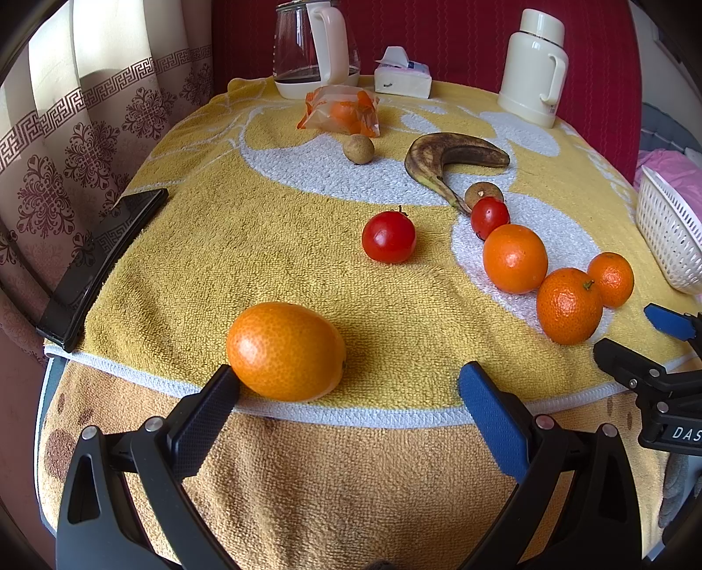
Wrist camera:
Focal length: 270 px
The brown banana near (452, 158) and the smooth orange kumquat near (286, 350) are 21.0 cm apart.
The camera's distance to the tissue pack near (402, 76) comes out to 32.5 cm.
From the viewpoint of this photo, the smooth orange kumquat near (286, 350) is 8.3 cm away.
